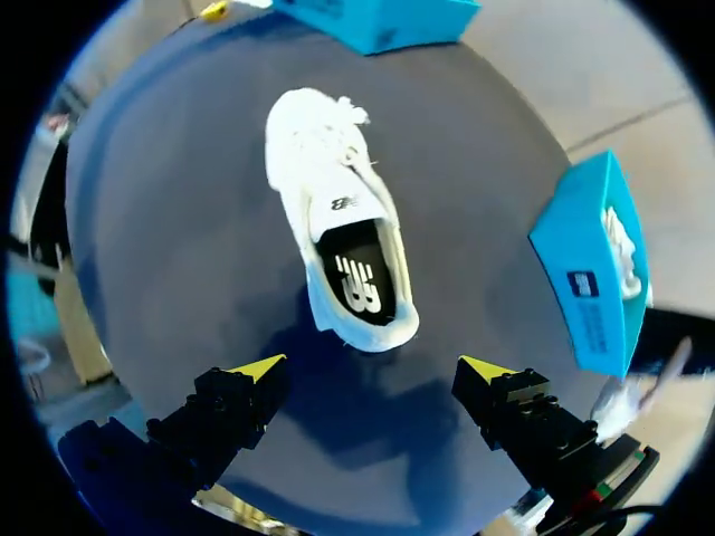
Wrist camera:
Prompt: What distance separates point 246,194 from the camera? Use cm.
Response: 23.2 cm

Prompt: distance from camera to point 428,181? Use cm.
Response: 28.1 cm

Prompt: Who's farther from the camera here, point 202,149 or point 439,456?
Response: point 439,456

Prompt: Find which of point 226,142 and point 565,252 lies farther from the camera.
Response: point 565,252

